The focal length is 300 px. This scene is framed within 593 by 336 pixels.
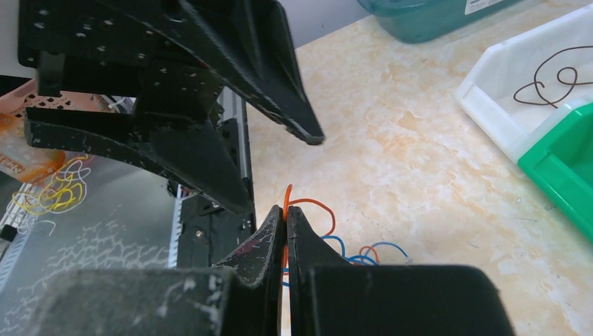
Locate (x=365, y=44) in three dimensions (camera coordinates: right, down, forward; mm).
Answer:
(130, -238, 571)

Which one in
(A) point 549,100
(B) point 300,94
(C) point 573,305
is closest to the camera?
(B) point 300,94

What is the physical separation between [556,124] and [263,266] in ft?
1.037

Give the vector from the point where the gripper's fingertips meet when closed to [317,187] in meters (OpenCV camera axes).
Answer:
(0.032, 0.004, 0.261)

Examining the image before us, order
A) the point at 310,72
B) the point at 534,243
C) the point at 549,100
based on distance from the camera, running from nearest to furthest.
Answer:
the point at 534,243
the point at 549,100
the point at 310,72

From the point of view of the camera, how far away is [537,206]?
0.972 ft

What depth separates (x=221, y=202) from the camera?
176 mm

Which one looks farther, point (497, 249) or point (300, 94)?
point (497, 249)

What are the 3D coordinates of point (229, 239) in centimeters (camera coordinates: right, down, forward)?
(-9.1, 9.4, 40.8)

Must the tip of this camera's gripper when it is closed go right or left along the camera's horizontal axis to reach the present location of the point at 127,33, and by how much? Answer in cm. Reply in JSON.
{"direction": "left", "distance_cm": 7.4}

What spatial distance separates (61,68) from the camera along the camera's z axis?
0.147 m

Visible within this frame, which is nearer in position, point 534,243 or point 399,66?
point 534,243

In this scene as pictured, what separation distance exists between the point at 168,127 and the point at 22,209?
676 millimetres

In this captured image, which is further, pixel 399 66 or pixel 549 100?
pixel 399 66

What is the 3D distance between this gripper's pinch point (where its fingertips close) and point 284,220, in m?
0.023

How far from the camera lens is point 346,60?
0.562 m

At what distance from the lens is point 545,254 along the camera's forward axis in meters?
0.271

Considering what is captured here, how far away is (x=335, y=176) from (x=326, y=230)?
0.260ft

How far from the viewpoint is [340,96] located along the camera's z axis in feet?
1.659

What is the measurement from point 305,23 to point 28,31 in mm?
616

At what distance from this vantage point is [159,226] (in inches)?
18.48

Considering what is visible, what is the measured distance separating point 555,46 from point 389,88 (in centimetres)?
20.2

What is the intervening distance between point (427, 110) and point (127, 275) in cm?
44.8

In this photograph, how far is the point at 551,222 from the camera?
28.4 centimetres

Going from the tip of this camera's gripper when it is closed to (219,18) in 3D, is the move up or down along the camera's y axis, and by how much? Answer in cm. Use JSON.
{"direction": "up", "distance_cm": 9.0}

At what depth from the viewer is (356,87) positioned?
0.505 m

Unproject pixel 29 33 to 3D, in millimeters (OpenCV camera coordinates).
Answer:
(-109, -55, 121)
